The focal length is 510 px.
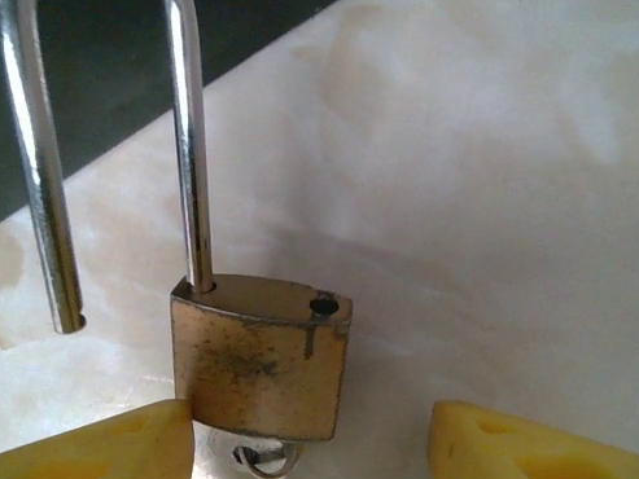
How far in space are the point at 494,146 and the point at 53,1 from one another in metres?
0.079

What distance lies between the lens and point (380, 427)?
98 millimetres

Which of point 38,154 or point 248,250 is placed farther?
point 248,250

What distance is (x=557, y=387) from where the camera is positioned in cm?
9.1

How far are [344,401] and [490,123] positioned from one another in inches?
2.37

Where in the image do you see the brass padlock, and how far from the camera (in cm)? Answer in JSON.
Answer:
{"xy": [261, 359], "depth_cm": 8.5}

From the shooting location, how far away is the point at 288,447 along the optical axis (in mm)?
101

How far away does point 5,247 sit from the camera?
4.77 inches

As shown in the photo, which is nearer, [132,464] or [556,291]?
[132,464]

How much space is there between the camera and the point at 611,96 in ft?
0.298

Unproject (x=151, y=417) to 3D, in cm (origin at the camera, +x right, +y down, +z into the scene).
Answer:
(-2.7, 2.9, 8.1)

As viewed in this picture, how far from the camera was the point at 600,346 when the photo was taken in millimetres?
90

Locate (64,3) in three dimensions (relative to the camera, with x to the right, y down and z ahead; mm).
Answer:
(-40, -37, 78)

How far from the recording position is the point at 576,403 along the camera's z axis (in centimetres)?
9.0

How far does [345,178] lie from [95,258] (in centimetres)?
6.0

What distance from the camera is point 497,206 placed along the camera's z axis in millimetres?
95

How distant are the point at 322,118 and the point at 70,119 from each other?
0.167 ft

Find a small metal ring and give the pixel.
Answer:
(265, 458)

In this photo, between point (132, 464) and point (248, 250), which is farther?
point (248, 250)
